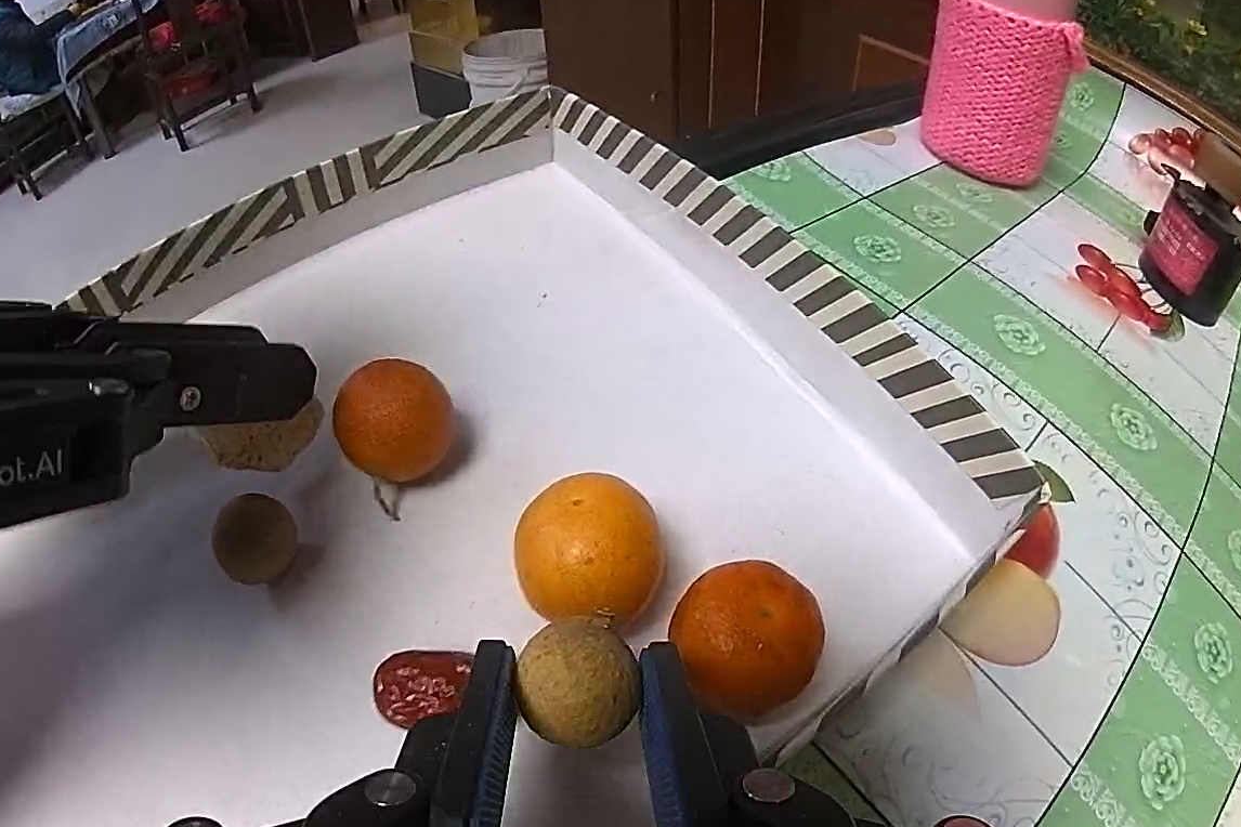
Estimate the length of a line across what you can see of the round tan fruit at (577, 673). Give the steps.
True size: about 2.3 cm
Opposite edges: (577, 617), (577, 748)
Size in pixels = 748 - 617 = 131 px
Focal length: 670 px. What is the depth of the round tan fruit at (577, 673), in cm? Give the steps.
Depth = focal length * true size / size in pixels = 670 * 2.3 / 131 = 11.8 cm
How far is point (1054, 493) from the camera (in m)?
0.168
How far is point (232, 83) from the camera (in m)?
2.451
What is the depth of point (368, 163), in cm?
20.8
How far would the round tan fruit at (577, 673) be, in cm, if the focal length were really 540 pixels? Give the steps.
Depth = focal length * true size / size in pixels = 540 * 2.3 / 131 = 9.5 cm
